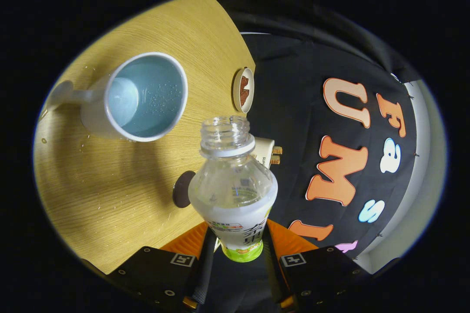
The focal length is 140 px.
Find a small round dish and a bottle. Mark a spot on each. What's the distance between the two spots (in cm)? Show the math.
Small round dish: pixel (245, 107), depth: about 56.7 cm
Bottle: pixel (233, 184), depth: about 8.2 cm
Offset in the image plane: about 28.5 cm
Depth offset = 56.7 - 8.2 = 48.5 cm
Total distance = sqrt(offset in the image plane^2 + depth offset^2) = sqrt(28.5^2 + 48.5^2) = 56.3 cm
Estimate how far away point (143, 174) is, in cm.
21.8
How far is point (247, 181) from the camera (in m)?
0.084
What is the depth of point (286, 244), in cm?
9.1
